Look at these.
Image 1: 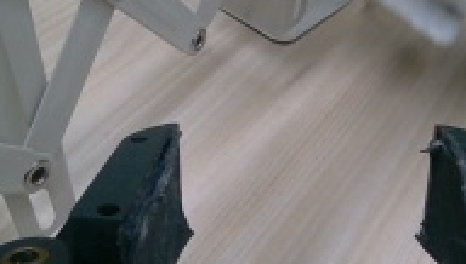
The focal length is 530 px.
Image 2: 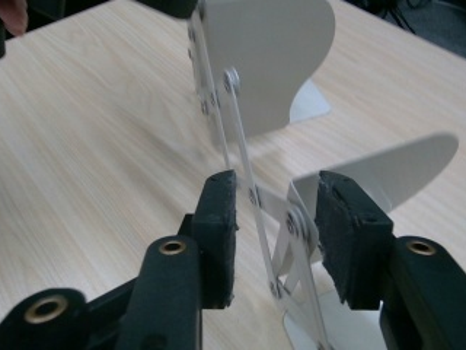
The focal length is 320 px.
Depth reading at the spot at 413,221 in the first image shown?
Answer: ~0.223 meters.
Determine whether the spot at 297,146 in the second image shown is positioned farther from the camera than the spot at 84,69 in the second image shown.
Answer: No.
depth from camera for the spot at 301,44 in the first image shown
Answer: ~0.298 meters.
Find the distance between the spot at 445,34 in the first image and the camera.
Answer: ~0.235 meters.
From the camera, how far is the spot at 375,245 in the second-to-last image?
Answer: ~0.214 meters.
